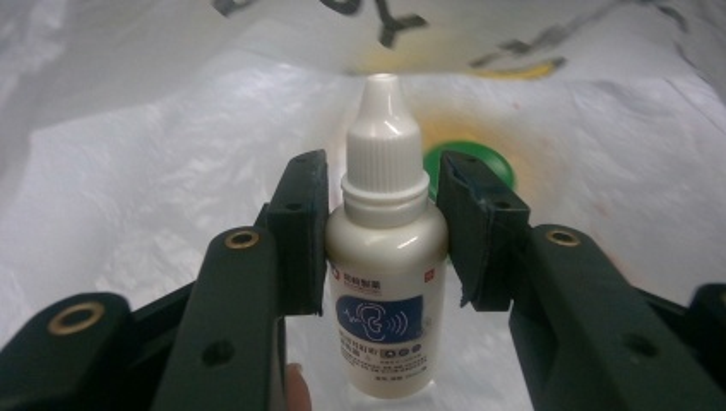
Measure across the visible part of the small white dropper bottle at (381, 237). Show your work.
Real size ≈ 2.8 cm
Opposite edges: (327, 237), (447, 237)
Size in pixels = 447 − 327 = 120 px
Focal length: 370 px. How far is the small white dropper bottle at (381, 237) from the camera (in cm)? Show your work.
Depth = focal length × real size / size in pixels = 370 × 2.8 / 120 = 8.6 cm
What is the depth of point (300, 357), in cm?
15.1
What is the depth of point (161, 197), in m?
0.193
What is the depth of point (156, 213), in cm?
18.7
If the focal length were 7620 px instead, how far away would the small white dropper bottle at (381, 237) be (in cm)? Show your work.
Depth = focal length × real size / size in pixels = 7620 × 2.8 / 120 = 177.8 cm
